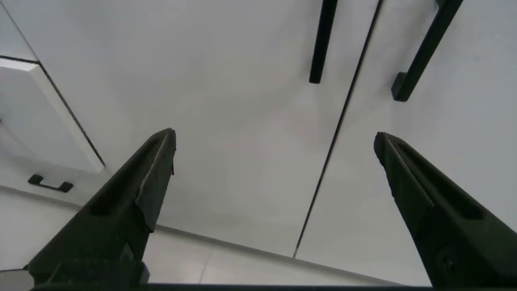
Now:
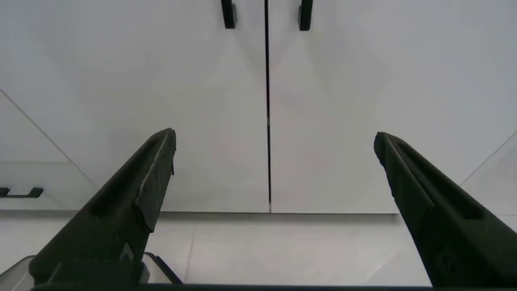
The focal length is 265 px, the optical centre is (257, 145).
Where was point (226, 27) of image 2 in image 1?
[310, 80]
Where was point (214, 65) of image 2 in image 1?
[283, 110]
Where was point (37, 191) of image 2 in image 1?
[67, 186]
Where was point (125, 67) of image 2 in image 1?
[190, 94]
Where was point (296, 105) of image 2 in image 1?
[359, 166]
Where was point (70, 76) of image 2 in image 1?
[132, 91]
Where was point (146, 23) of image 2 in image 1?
[225, 58]
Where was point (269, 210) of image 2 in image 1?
[293, 255]
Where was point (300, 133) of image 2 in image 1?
[352, 192]
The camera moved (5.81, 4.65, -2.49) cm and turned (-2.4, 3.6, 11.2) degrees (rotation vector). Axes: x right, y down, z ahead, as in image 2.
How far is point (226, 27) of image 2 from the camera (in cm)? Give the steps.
In image 1: (310, 80)
Lens distortion: small
With the camera's turn undone = (310, 80) rotated by (2.4, -3.6, -11.2) degrees = (279, 61)
Shift in x = 279 - 226 = 53 px
Pixels from centre = 279 - 257 = 22 px
Depth = (focal length * move right - pixels from centre * move ahead) / shift = (265 * 5.81 - 22 * (-2.49)) / 53 = (1539.65 - (-54.78)) / 53 = 1594.43 / 53 = 30.1 cm
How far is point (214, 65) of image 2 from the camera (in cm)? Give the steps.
In image 1: (283, 110)
Lens distortion: small
With the camera's turn undone = (283, 110) rotated by (2.4, -3.6, -11.2) degrees = (258, 96)
Shift in x = 258 - 214 = 44 px
Pixels from centre = 258 - 257 = 1 px
Depth = (focal length * move right - pixels from centre * move ahead) / shift = (265 * 5.81 - 1 * (-2.49)) / 44 = (1539.65 - (-2.49)) / 44 = 1542.14 / 44 = 35.0 cm
